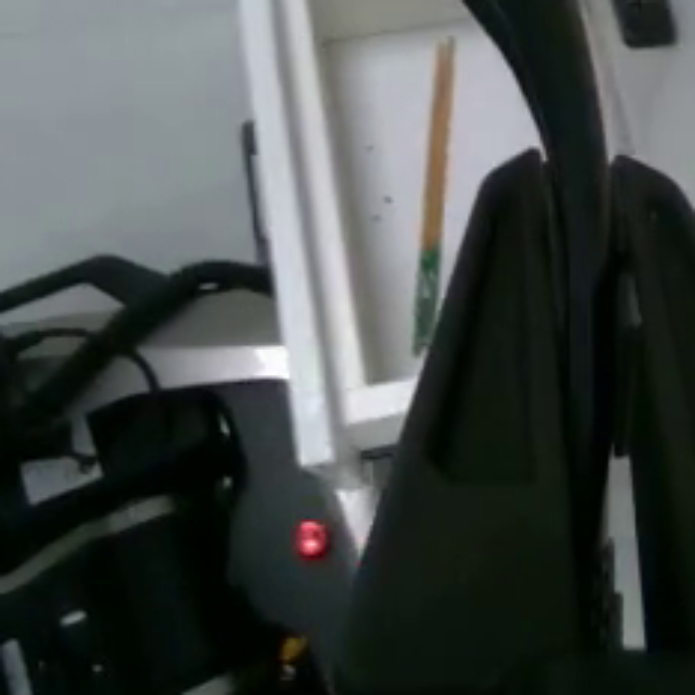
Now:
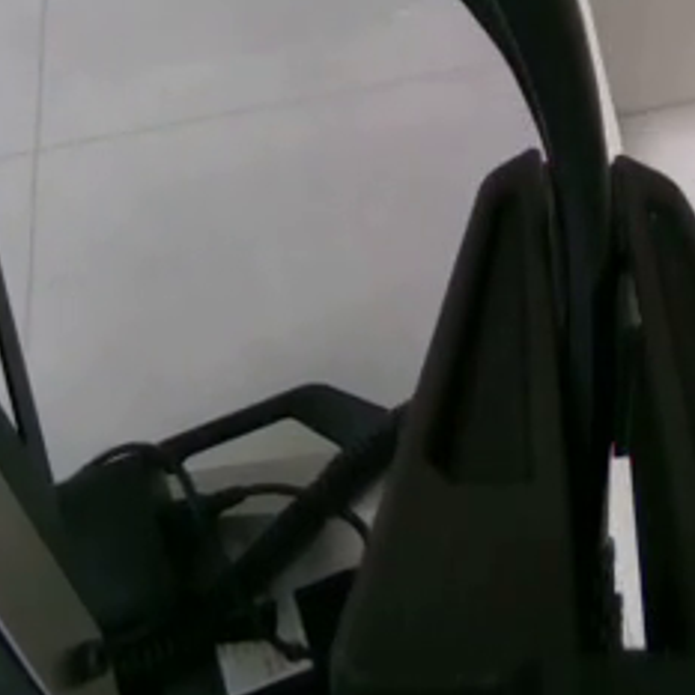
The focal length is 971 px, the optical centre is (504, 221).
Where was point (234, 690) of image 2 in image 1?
[35, 497]
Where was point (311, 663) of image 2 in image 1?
[101, 473]
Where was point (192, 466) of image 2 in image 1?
[0, 321]
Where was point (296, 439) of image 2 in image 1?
[88, 298]
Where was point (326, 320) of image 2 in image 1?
[125, 216]
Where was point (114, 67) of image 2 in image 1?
out of view
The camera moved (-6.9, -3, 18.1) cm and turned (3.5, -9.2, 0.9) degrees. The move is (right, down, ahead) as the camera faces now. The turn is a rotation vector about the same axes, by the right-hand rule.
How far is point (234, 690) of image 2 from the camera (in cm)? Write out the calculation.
In image 1: (35, 497)
Lens distortion: small
With the camera's turn undone = (35, 497) rotated by (-3.5, 9.2, -0.9) degrees = (213, 549)
Disparity in y = 549 - 690 = -141 px
Pixels from centre = 549 - 221 = 328 px
Depth = (focal length * move down - pixels from centre * move ahead) / disparity = (971 * (-3) - 328 * 18.1) / (-141) = (-2913 - 5936.8) / (-141) = -8849.8 / (-141) = 62.8 cm
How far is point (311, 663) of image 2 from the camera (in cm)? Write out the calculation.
In image 1: (101, 473)
Lens distortion: small
With the camera's turn undone = (101, 473) rotated by (-3.5, 9.2, -0.9) degrees = (273, 528)
Disparity in y = 528 - 663 = -135 px
Pixels from centre = 528 - 221 = 307 px
Depth = (focal length * move down - pixels from centre * move ahead) / disparity = (971 * (-3) - 307 * 18.1) / (-135) = (-2913 - 5556.7) / (-135) = -8469.7 / (-135) = 62.7 cm
